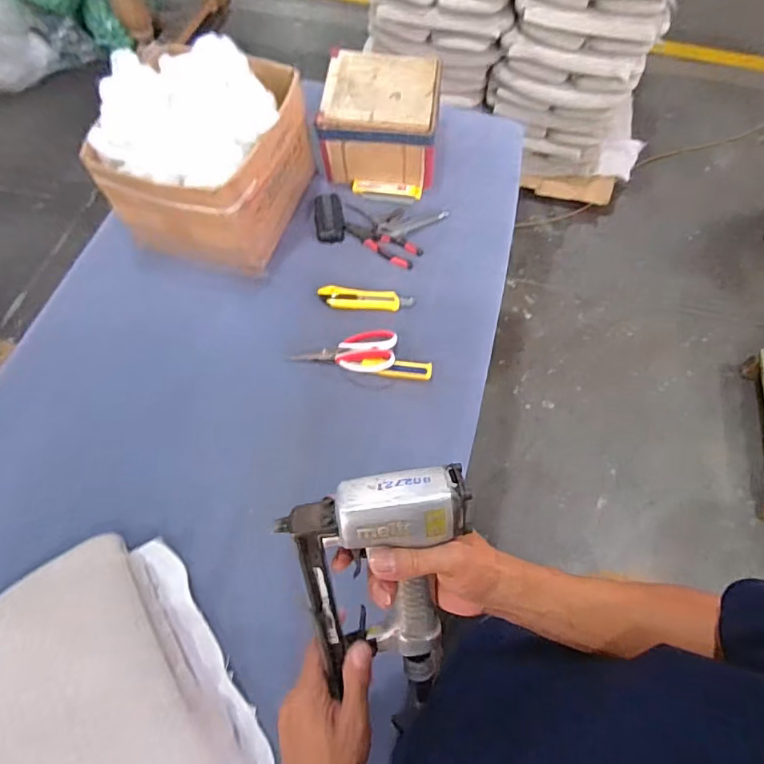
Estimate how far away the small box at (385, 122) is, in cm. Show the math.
Edge pixels: (374, 52), (374, 188)
Physical size across the view ≈ 26.8 cm
Size in pixels = 188 - 52 = 136 px
Focal length ≈ 500 px
Distance = focal length × physical size / size in pixels = 500 × 26.8 / 136 = 98.5 cm
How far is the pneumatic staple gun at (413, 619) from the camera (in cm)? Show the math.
Edge pixels: (416, 469), (416, 704)
Physical size across the view ≈ 18.7 cm
Size in pixels = 704 - 469 = 235 px
Distance = focal length × physical size / size in pixels = 500 × 18.7 / 235 = 39.8 cm
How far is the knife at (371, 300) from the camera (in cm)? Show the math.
Edge pixels: (316, 294), (412, 305)
Physical size across the view ≈ 16.9 cm
Size in pixels = √((412 - 316)² + (305 - 294)²) = 97 px
Distance = focal length × physical size / size in pixels = 500 × 16.9 / 97 = 87.1 cm
